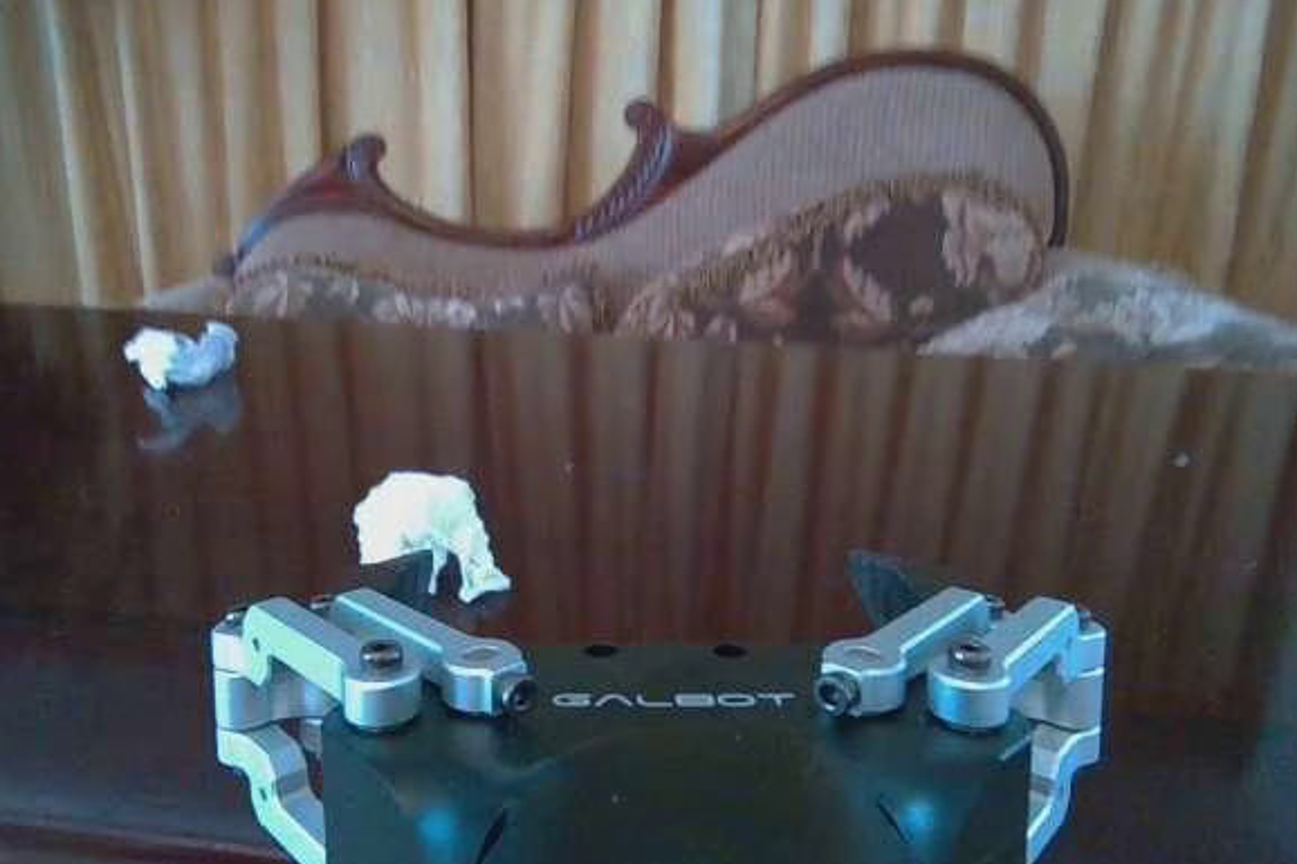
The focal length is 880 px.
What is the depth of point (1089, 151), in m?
2.137
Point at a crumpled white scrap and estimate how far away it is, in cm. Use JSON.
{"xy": [434, 530], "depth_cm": 28.5}
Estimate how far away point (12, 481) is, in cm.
36.4
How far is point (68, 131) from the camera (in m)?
2.366
